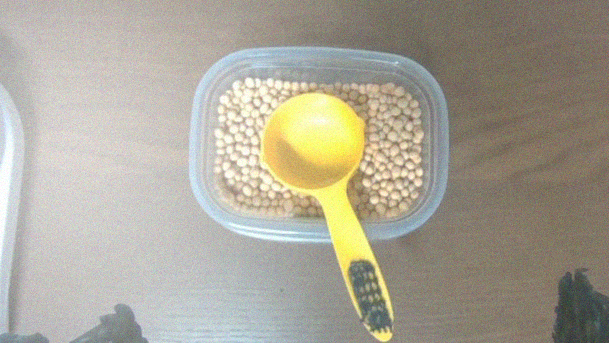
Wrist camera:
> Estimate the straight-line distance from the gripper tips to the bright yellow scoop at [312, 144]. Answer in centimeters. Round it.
Around 19 centimetres.
